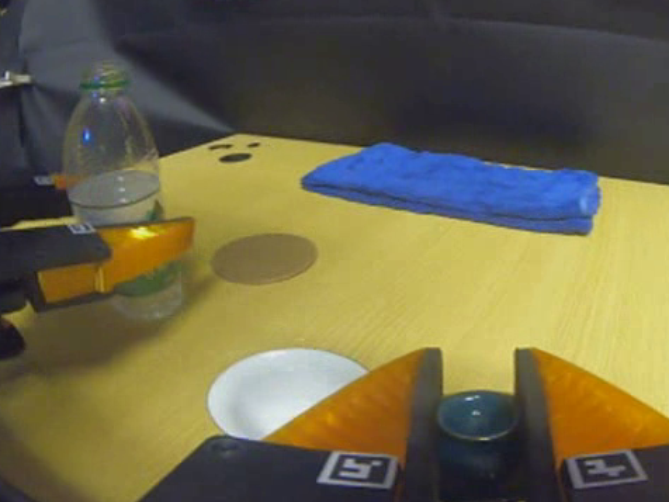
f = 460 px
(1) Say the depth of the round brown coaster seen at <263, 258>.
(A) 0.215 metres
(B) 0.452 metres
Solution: B
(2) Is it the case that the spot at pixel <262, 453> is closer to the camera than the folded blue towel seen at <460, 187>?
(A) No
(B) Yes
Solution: B
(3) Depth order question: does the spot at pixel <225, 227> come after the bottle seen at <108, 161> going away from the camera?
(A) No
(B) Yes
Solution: B
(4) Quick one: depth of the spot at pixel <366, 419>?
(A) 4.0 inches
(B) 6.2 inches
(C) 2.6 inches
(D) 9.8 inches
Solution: A
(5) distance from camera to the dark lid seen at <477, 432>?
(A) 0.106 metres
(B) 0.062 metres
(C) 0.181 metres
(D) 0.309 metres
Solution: A
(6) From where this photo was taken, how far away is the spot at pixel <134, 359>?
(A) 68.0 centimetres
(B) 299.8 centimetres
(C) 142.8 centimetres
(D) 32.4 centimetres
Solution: D
